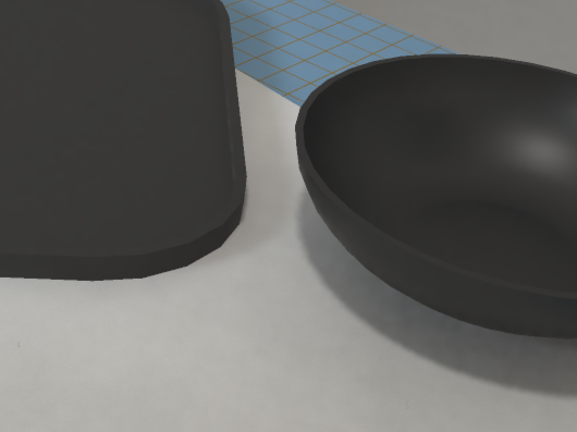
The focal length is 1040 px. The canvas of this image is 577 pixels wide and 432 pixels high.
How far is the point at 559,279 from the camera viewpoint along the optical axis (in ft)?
1.303

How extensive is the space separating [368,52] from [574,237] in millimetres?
181

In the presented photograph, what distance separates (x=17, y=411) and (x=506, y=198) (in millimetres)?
224

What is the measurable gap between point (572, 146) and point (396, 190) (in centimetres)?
8.0

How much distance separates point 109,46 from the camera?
518 mm

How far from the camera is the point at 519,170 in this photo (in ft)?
1.474

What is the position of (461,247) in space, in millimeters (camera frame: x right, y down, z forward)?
(66, 12, 406)

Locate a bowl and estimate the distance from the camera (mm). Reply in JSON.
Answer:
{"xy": [495, 190], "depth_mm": 443}

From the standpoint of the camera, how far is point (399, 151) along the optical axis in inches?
17.38

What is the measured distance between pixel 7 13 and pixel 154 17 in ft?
0.252

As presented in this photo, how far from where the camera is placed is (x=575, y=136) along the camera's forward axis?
449 millimetres

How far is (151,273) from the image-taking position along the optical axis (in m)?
0.374

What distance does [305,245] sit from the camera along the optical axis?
402 mm

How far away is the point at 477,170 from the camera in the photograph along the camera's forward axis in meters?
0.449

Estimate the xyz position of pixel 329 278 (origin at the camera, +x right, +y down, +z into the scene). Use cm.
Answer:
(1.5, 2.3, 38.7)
